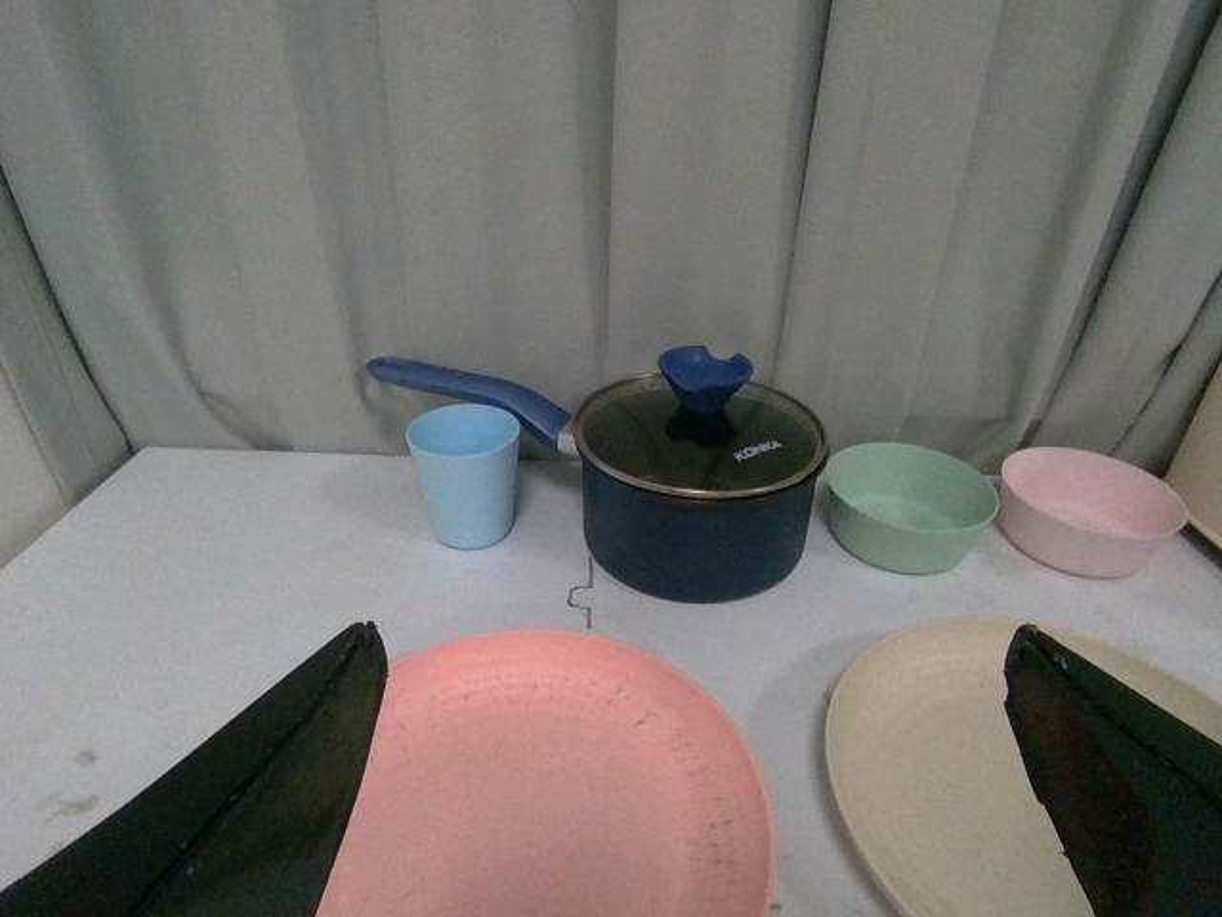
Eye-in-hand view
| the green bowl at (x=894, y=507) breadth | 11.6 centimeters |
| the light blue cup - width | 6.6 centimeters |
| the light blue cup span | 10.3 centimeters |
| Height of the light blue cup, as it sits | 8.6 centimeters |
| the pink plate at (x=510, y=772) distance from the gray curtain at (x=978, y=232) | 46.4 centimeters |
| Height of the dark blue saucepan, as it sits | 13.9 centimeters |
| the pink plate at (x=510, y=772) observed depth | 38.5 centimeters |
